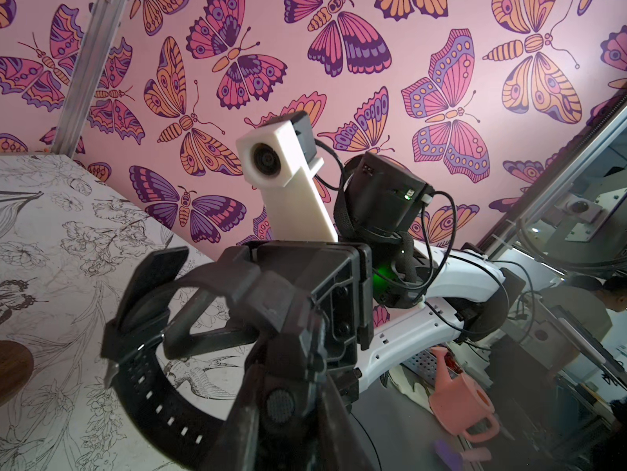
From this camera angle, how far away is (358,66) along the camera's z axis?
574mm

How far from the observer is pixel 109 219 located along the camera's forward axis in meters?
0.543

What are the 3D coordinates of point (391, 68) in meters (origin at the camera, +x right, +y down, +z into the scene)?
(0.163, -0.333, 0.576)

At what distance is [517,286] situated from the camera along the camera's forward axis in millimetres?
414

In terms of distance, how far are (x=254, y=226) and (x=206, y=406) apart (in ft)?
1.291

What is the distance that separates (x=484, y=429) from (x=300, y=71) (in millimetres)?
975

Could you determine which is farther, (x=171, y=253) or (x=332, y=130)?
(x=332, y=130)

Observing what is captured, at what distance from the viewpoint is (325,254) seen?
0.520ft

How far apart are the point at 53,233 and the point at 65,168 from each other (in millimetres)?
247

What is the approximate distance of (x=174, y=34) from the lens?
0.566 metres

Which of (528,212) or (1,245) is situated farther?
(528,212)

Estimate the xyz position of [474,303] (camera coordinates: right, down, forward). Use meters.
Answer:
(0.245, 0.097, 0.434)

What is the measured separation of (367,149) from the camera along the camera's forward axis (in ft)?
2.026

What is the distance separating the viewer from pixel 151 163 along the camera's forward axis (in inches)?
25.45

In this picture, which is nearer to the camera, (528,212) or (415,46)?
(415,46)

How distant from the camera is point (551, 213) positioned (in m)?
0.626

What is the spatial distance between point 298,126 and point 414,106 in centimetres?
53.4

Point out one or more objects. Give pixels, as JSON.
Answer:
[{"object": "black watch", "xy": [153, 391]}]
